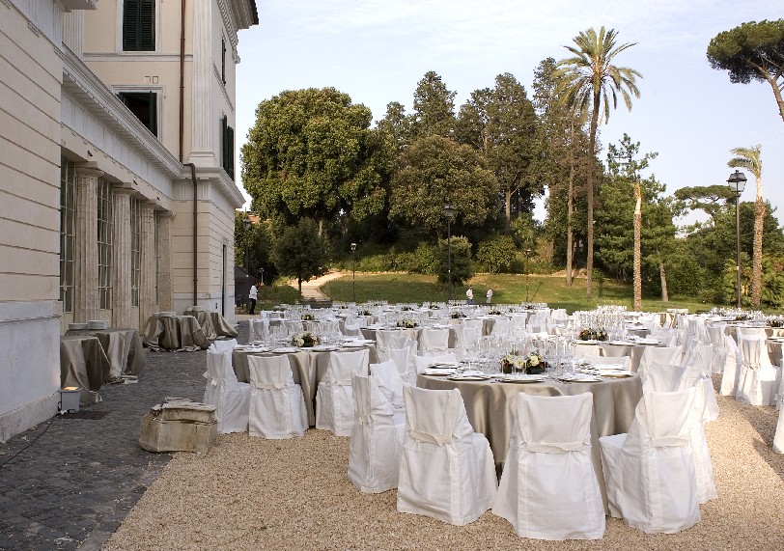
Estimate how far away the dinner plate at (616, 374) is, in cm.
589.1
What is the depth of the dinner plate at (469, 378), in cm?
569.9
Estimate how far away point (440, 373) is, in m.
6.035
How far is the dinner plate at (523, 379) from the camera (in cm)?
556.2
